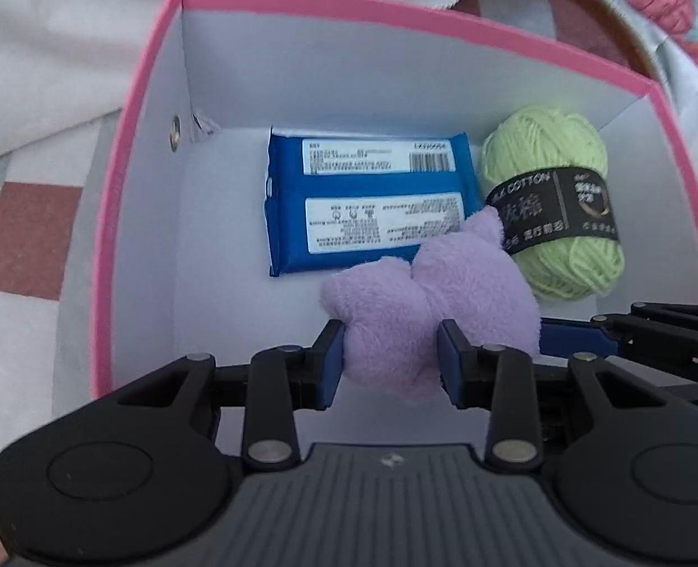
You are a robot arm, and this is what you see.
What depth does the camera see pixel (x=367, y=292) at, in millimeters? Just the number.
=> 153
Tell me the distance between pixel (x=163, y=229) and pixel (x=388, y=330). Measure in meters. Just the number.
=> 0.107
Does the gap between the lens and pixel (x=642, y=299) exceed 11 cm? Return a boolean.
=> True
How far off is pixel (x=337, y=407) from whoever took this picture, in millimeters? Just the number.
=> 205
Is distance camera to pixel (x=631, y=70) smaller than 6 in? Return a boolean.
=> False
